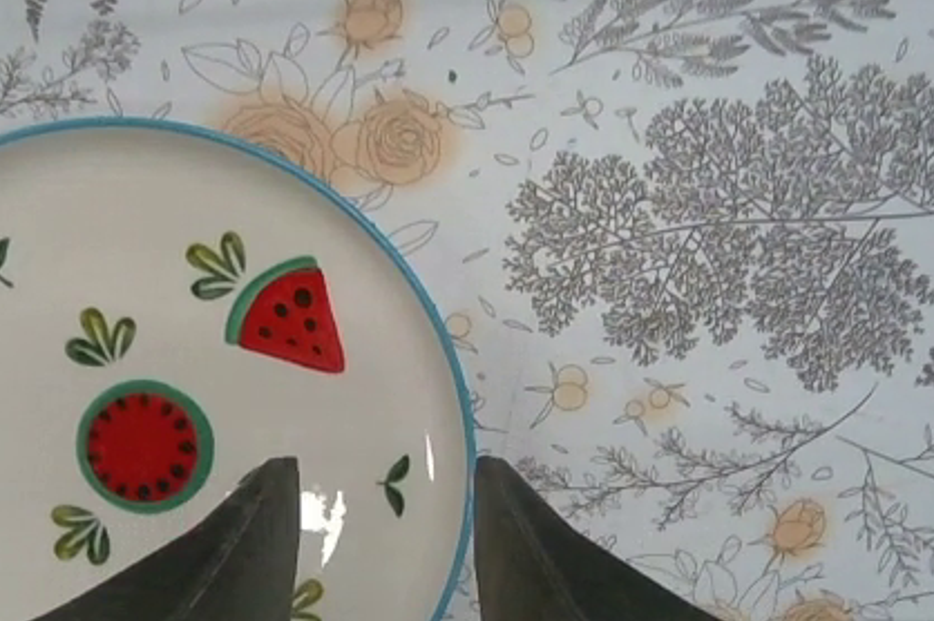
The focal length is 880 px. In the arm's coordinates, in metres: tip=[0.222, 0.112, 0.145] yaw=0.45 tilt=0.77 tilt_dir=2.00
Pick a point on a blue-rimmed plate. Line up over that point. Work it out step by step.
Blue-rimmed plate: at (103, 313)
Spot straight below the gripper: (386, 389)
Offset right in the image ≈ -0.085 m
Offset up in the image ≈ 0.023 m
Image right, in the arm's axes = (cos(yaw), sin(yaw)) = (cos(0.45), sin(0.45)) = (0.900, 0.435)
Image up, in the arm's axes = (-sin(yaw), cos(yaw)) = (-0.435, 0.900)
Move = offset right × image right + offset up × image up = -0.085 × (0.900, 0.435) + 0.023 × (-0.435, 0.900) = (-0.087, -0.016) m
New position = tip + move = (0.222, 0.112) + (-0.087, -0.016) = (0.135, 0.096) m
Length of the move = √((-0.087)² + (-0.016)²) = 0.088 m
Already lined up (within 0.02 m)? 0.088 ≥ 0.02, so no
